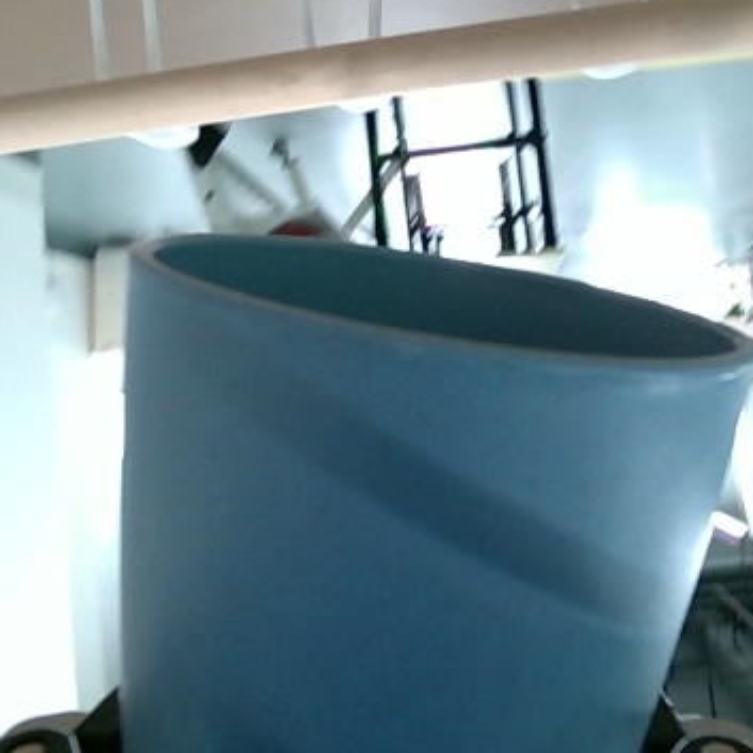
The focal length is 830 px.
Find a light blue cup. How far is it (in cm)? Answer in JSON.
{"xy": [423, 481], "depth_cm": 7.2}
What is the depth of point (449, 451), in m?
0.072
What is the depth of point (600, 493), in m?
0.077
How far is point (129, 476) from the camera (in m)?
0.091
